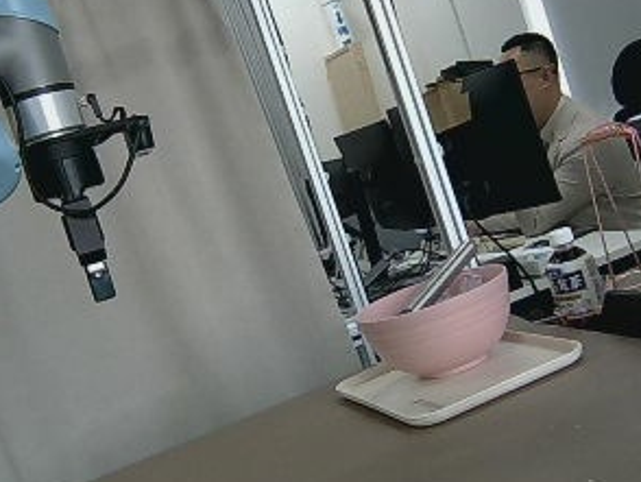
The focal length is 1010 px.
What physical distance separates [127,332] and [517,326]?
868 millimetres

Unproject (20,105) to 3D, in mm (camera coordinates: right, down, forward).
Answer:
(-293, -132, 988)

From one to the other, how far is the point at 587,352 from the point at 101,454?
1.078m

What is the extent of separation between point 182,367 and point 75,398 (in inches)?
8.09

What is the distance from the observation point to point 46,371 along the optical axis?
186.4 centimetres

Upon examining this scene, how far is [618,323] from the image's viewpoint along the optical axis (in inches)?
44.95

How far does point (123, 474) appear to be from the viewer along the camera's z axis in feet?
4.199

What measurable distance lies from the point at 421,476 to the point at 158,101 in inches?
49.22

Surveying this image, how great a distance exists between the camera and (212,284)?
6.475ft

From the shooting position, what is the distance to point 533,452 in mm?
865

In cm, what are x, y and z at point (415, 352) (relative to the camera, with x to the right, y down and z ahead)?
(11.2, 13.1, 118.4)

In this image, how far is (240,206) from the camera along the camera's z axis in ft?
6.589

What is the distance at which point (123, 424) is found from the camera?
1902 millimetres

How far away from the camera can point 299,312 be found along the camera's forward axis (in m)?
2.028

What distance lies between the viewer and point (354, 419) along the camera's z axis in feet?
3.826

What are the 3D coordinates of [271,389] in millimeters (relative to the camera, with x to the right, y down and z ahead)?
(-97, 293, 1992)

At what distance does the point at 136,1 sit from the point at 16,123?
105.4 centimetres
